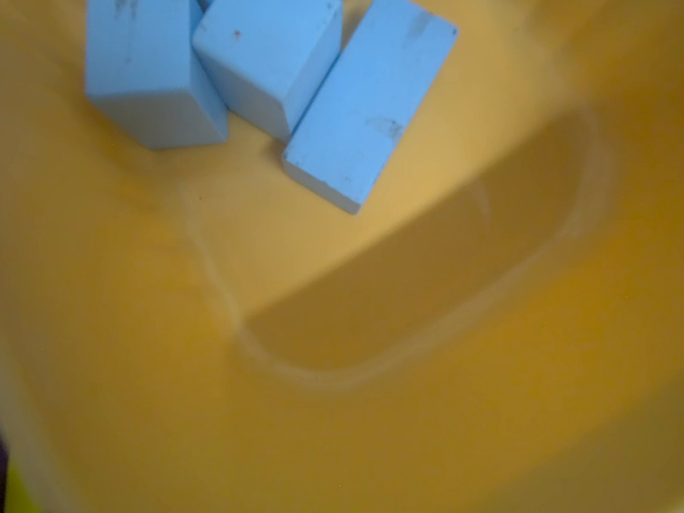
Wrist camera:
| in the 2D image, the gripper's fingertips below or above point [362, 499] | above |
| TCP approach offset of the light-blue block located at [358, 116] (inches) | 1.3 |
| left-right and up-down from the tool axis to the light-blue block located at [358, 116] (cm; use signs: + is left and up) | [-1.6, 8.5] |
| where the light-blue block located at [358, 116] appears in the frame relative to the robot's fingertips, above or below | above |
